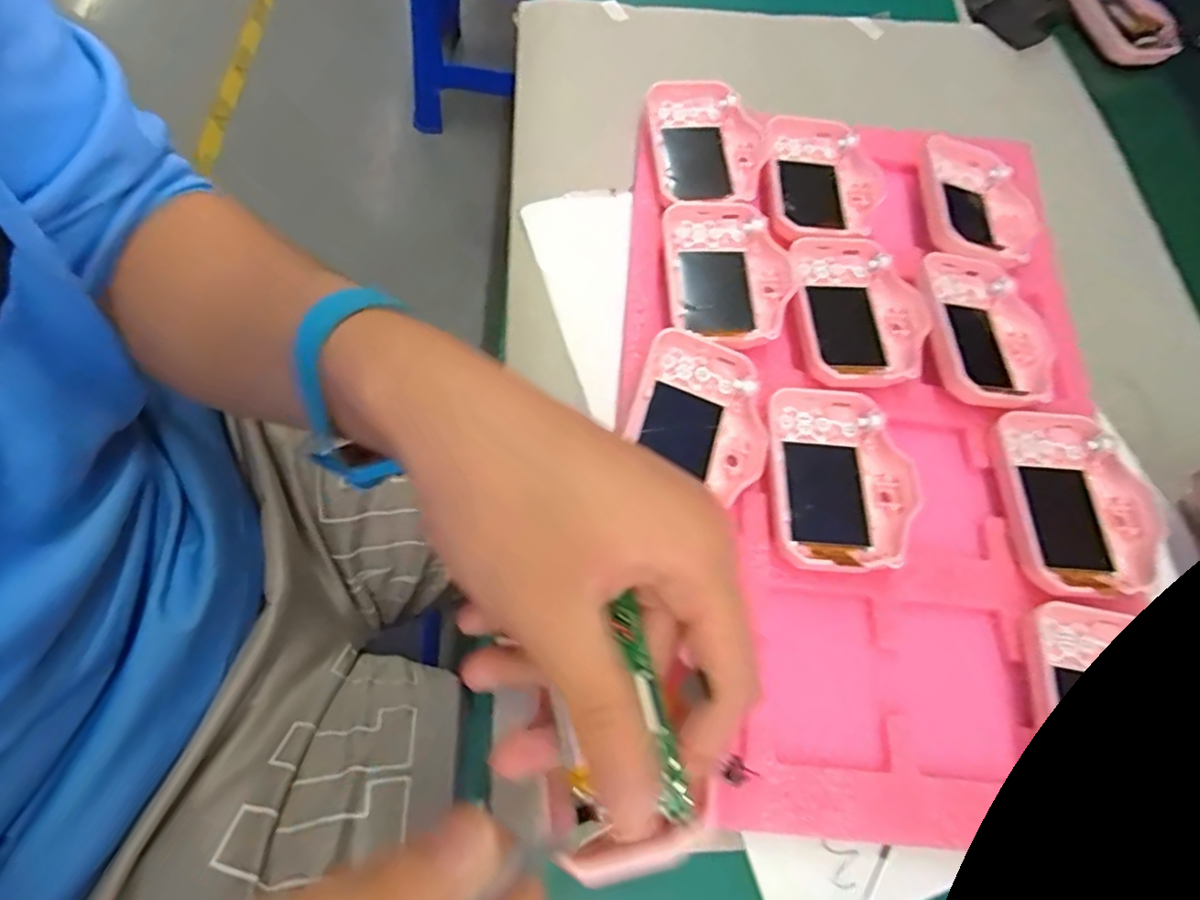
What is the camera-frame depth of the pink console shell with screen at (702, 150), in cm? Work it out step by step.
Opposite edges: (702, 81), (702, 201)
Physical size across the view ≈ 6.6 cm
Size in pixels = 201 − 81 = 120 px
Focal length ≈ 670 px
Depth = focal length × physical size / size in pixels = 670 × 6.6 / 120 = 36.9 cm
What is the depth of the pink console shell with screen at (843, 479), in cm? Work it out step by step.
Opposite edges: (843, 391), (843, 571)
Physical size across the view ≈ 7.9 cm
Size in pixels = 571 − 391 = 180 px
Depth = focal length × physical size / size in pixels = 670 × 7.9 / 180 = 29.4 cm
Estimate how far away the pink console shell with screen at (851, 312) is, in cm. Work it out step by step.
Opposite edges: (857, 237), (857, 389)
Physical size across the view ≈ 7.5 cm
Size in pixels = 389 − 237 = 152 px
Depth = focal length × physical size / size in pixels = 670 × 7.5 / 152 = 33.1 cm
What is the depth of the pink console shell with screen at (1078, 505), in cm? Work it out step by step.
Opposite edges: (1077, 415), (1077, 598)
Physical size across the view ≈ 8.0 cm
Size in pixels = 598 − 415 = 183 px
Depth = focal length × physical size / size in pixels = 670 × 8.0 / 183 = 29.3 cm
